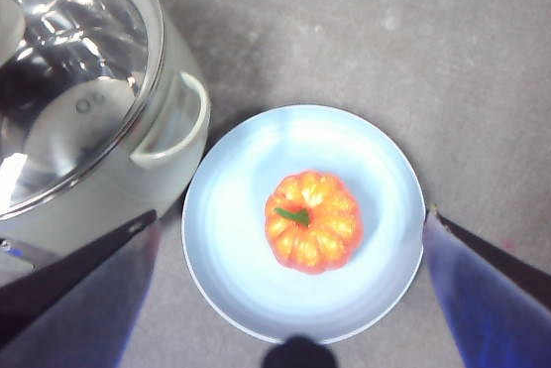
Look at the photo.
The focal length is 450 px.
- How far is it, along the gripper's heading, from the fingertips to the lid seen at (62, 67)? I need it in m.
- 0.314 metres.
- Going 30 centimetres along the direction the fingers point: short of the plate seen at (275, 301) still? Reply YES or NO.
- NO.
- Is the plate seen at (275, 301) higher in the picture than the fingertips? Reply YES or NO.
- NO.
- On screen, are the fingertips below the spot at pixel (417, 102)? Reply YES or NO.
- YES.
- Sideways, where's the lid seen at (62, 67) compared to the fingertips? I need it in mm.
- 221 millimetres left.
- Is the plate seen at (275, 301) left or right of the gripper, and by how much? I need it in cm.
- 1.4 centimetres left.
